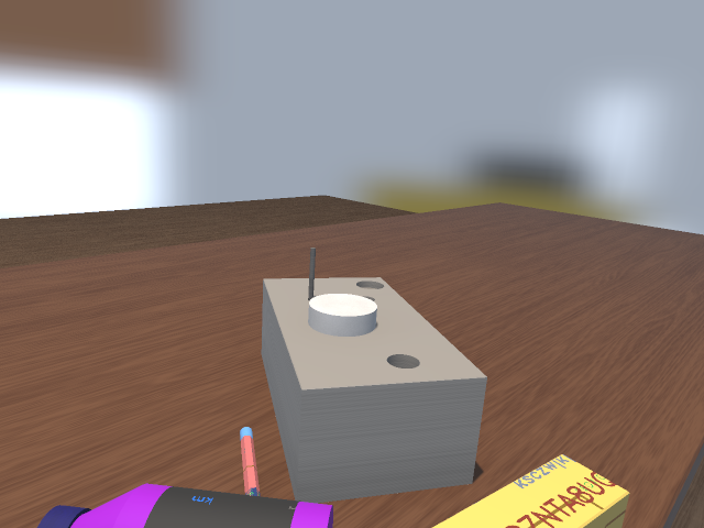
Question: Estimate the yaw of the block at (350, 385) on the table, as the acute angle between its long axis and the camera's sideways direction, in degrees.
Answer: 75

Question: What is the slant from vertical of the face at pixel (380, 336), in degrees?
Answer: 90

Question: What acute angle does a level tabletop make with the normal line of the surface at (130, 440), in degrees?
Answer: 90

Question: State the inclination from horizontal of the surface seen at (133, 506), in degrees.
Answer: 8

